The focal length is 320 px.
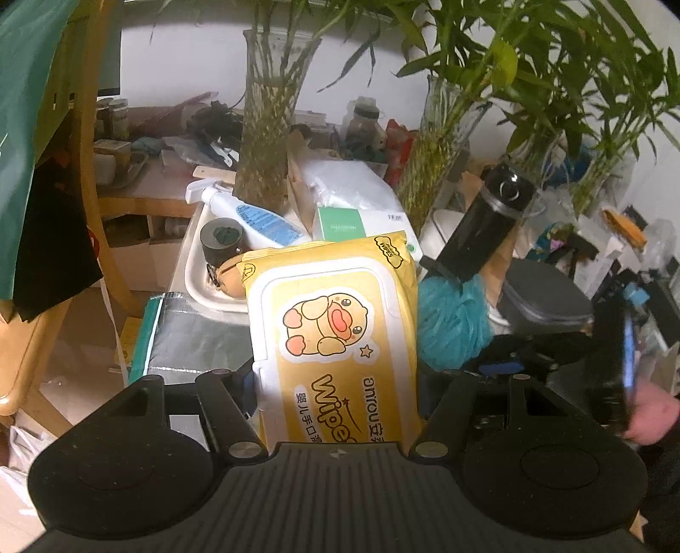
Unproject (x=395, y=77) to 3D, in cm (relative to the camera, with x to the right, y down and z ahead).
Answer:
(17.4, -61.8, 79.0)

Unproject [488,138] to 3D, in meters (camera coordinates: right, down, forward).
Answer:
(0.514, -0.495, 0.906)

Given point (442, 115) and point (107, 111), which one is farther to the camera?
point (107, 111)

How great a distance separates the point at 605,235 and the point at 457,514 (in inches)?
28.29

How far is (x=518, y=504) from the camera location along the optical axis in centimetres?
3.9

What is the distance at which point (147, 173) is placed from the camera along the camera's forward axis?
0.623 m

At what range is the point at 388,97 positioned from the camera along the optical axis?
2.736ft

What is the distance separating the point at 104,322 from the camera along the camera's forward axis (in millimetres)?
730

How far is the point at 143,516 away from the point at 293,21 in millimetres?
414

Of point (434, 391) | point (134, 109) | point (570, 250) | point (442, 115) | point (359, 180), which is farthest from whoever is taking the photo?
point (134, 109)

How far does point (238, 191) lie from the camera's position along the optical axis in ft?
1.473

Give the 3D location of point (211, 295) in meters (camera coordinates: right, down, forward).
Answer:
(-0.155, 0.014, 0.365)

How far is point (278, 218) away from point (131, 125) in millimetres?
674

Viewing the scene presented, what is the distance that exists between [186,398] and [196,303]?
1.006ft

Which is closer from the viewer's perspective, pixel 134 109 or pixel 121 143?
pixel 121 143

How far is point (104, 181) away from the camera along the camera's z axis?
55.1cm

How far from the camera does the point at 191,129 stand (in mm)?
598

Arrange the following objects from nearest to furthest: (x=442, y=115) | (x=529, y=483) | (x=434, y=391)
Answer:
(x=529, y=483) < (x=434, y=391) < (x=442, y=115)

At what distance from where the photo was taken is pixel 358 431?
0.103 m

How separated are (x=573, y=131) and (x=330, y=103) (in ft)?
2.182

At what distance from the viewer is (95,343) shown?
0.682 meters

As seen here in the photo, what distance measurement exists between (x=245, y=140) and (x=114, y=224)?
1.770 feet
